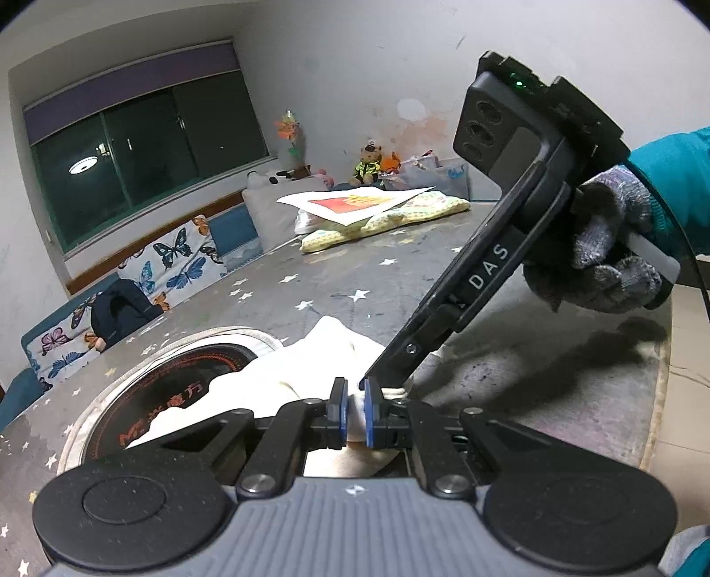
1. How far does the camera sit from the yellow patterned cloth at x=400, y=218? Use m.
Estimated at 0.554 meters.
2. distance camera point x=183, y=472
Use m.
About 0.057 meters.
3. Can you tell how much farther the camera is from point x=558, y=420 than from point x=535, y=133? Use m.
It's 0.020 meters deeper.
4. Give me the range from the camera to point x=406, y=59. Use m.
Approximately 1.456 meters.
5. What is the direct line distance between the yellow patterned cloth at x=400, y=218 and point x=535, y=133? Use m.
Straight line: 0.427 meters.
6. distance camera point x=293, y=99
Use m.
Close to 2.193 meters.
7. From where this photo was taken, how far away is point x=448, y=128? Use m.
About 1.562 meters from the camera.
